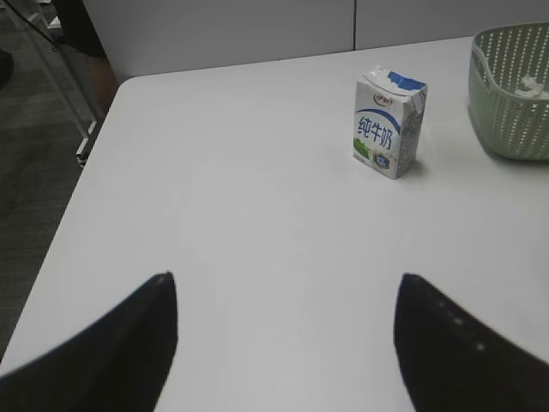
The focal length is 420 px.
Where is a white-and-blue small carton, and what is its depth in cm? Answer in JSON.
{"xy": [389, 124], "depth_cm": 43.5}
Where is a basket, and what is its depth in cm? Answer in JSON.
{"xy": [513, 96], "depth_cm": 42.3}
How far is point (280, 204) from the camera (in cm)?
47.2
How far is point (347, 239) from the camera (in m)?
0.43
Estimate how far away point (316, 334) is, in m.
0.37
